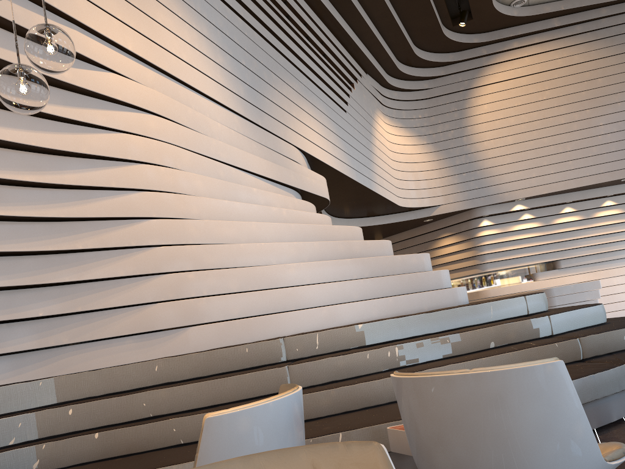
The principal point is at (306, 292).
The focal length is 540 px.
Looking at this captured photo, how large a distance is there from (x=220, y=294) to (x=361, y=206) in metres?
6.27

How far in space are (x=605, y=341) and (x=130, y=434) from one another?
340cm

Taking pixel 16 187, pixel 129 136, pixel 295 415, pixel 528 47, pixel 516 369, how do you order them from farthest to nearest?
pixel 528 47, pixel 129 136, pixel 16 187, pixel 295 415, pixel 516 369

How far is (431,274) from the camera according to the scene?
477 centimetres

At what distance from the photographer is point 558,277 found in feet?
39.2

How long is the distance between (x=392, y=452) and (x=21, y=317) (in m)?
2.24

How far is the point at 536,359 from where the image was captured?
12.4 feet

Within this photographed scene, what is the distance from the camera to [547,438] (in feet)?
4.84

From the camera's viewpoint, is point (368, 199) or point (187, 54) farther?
point (368, 199)

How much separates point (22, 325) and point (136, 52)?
1.88m

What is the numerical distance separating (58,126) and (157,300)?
115 centimetres

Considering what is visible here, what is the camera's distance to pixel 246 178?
457 cm

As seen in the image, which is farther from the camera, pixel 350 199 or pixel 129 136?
pixel 350 199

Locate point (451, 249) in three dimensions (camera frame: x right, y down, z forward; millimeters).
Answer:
(3119, -926, 11518)

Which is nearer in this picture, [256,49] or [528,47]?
[256,49]

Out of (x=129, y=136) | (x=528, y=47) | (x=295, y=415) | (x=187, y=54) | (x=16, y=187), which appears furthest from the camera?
(x=528, y=47)

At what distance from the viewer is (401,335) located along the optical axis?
3985 millimetres

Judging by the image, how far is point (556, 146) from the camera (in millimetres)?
10321

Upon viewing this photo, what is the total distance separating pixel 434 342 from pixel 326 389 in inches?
38.1

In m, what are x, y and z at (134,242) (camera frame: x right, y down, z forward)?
(-1.08, -0.32, 3.37)

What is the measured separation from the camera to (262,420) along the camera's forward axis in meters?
1.59

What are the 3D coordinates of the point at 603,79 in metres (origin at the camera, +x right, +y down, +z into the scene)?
(5.64, -4.04, 10.20)

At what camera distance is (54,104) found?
301 centimetres
